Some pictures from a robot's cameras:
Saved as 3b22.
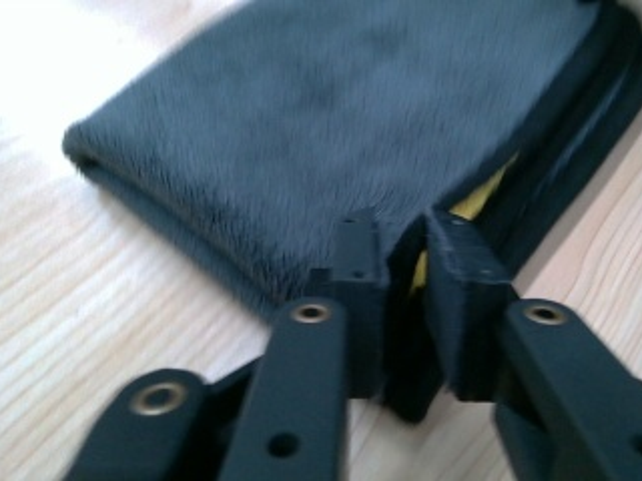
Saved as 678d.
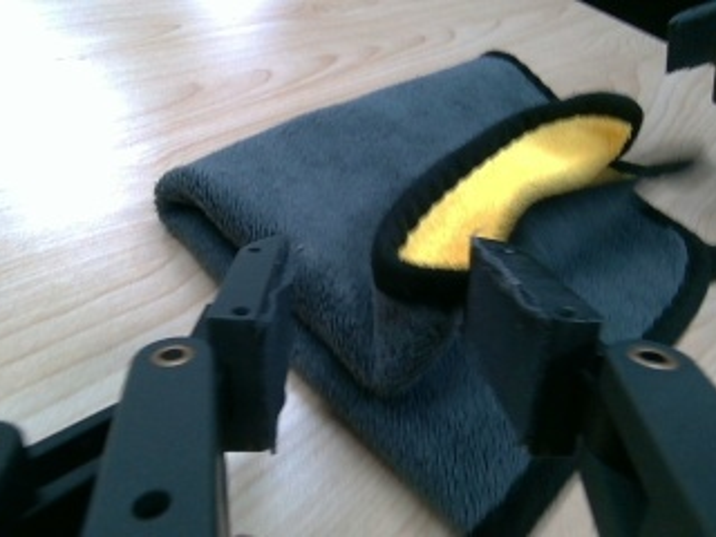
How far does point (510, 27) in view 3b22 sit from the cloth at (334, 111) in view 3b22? Roughly 8.1 cm
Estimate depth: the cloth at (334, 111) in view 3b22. Roughly 15.2 cm
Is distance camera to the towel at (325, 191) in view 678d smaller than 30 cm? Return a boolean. True
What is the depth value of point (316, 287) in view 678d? Roughly 14.2 cm
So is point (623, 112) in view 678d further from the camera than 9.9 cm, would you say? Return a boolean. True
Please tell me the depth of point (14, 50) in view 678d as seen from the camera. Roughly 22.1 cm
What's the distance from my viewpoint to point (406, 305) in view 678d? Roughly 12.0 cm
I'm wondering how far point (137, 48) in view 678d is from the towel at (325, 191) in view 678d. Roughly 15.7 cm
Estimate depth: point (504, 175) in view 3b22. Roughly 13.4 cm
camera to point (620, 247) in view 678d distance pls Roughly 21.2 cm
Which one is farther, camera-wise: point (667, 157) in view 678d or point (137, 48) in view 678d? Point (667, 157) in view 678d
